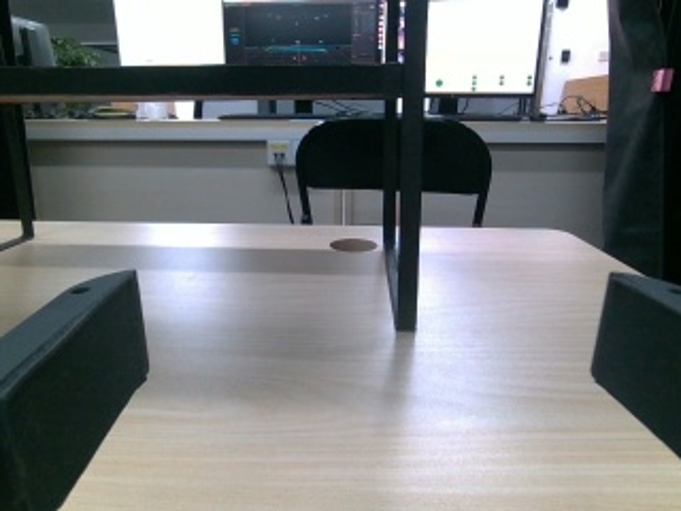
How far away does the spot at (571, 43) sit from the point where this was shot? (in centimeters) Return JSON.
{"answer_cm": 380.0}

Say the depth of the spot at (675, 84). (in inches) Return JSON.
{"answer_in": 45.0}

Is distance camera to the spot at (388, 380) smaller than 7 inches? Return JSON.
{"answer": false}

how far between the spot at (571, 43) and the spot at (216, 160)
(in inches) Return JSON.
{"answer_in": 137.9}

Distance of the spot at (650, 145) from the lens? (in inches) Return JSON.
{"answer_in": 47.1}

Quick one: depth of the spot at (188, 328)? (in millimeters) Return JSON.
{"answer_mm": 286}

